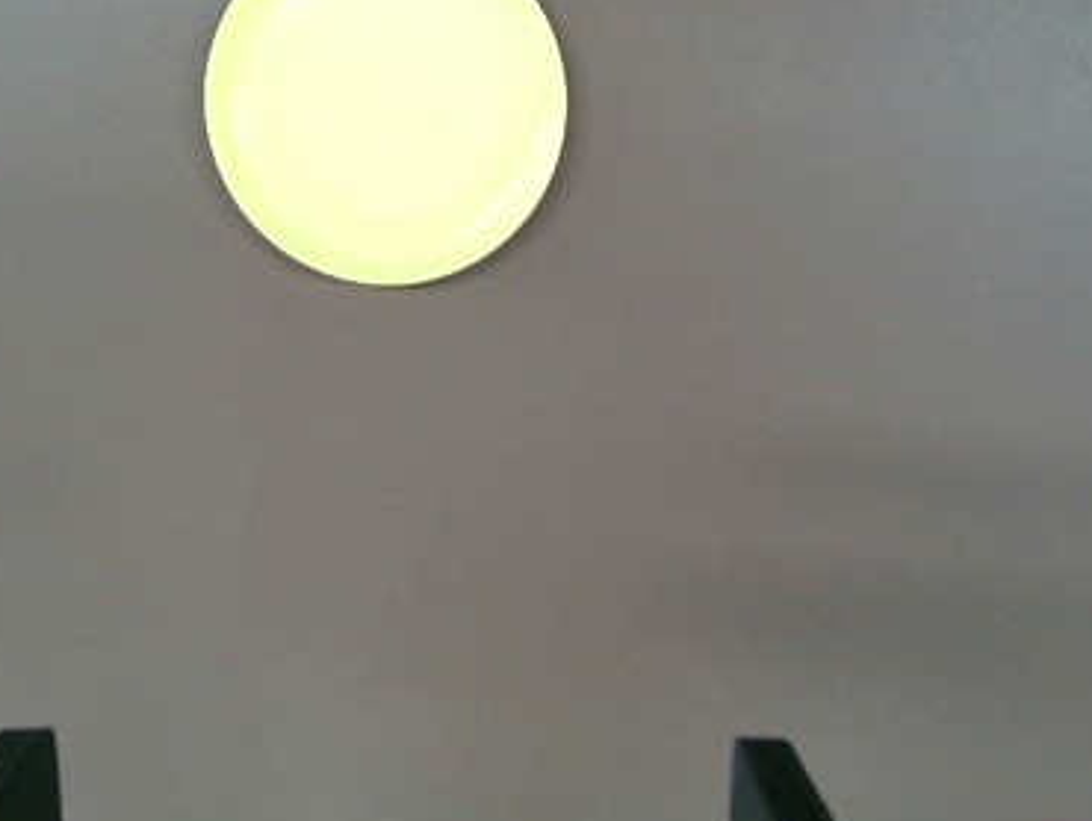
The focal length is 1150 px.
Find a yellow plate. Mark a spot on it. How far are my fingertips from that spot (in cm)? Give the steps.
Where the fingertips would meet: pixel (407, 766), depth ≈ 16.4 cm
Yellow plate: pixel (388, 81), depth ≈ 59.6 cm
Ahead = object depth − fingertip depth = 59.6 − 16.4 = 43.2 cm
Right of the fingertips ≈ -3.8 cm
Down from the fingertips ≈ -20.0 cm
Straight-line distance = √(ahead² + right² + down²) = √(43.2² + (-3.8)² + (-20.0)²) = 47.8 cm
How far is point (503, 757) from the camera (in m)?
0.673
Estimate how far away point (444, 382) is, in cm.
63.1
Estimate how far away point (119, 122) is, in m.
0.606
